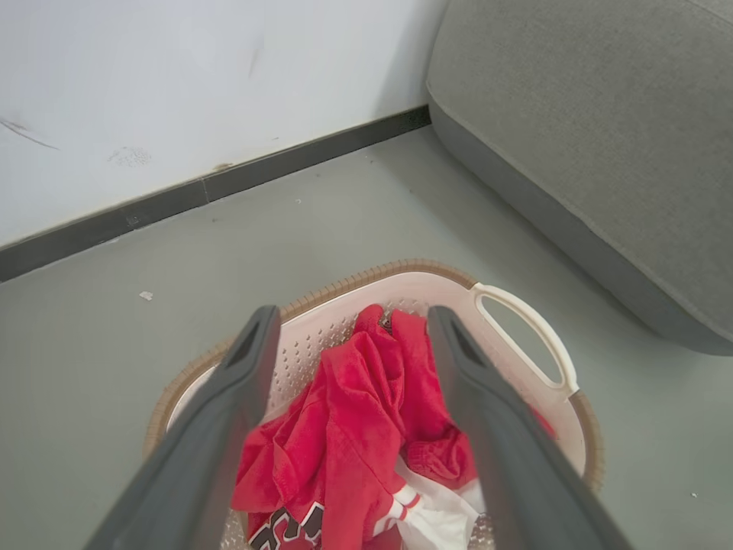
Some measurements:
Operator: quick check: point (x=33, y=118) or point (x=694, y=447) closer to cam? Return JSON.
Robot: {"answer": "point (x=33, y=118)"}
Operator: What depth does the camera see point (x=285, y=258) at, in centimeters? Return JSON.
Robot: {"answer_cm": 51.6}
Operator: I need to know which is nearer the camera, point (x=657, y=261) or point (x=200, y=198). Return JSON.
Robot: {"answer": "point (x=657, y=261)"}
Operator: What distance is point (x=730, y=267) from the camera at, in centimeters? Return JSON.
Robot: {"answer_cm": 34.7}
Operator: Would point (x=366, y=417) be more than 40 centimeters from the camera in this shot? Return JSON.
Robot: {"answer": false}
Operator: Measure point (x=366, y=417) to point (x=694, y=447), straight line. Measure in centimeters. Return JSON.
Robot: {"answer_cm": 42.8}
